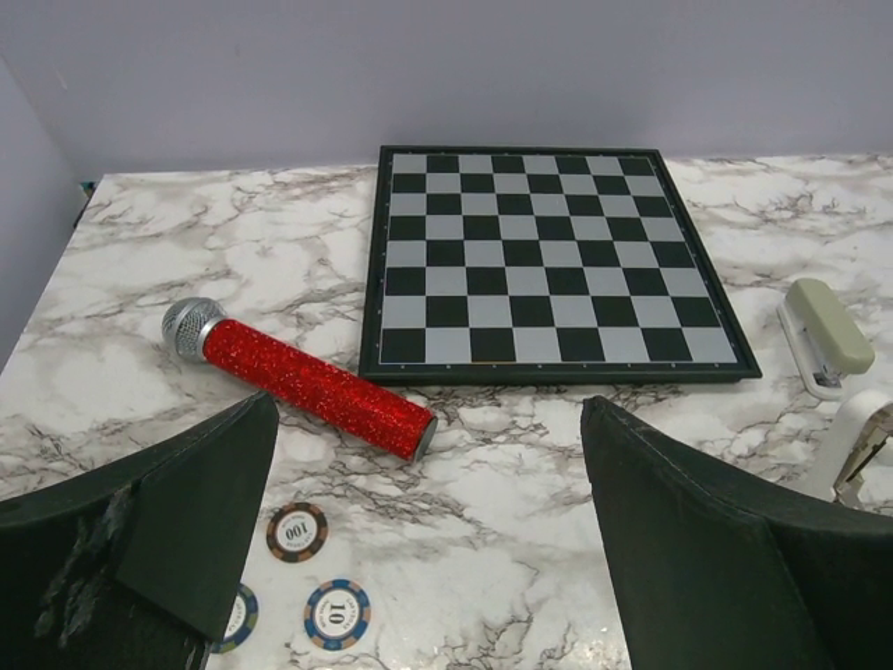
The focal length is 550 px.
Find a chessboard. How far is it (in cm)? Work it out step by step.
Position in the image: (528, 265)
Endpoints: (369, 265), (710, 265)
Span in the image = 710 - 369 = 341 px
Real span ≈ 31.3 cm
Depth = focal length * real span / span in the image = 550 * 31.3 / 341 = 50.5 cm
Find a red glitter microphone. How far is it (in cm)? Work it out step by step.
Position in the image: (197, 328)
Endpoints: (286, 400), (309, 354)
Span in the image = sqrt((309 - 286)^2 + (400 - 354)^2) = 51 px
Real span ≈ 3.7 cm
Depth = focal length * real span / span in the image = 550 * 3.7 / 51 = 39.9 cm
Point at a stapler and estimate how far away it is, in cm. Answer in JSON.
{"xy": [829, 345], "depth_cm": 42.0}
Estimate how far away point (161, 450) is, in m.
0.103
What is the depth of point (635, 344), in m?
0.443
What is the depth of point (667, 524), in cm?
9.2
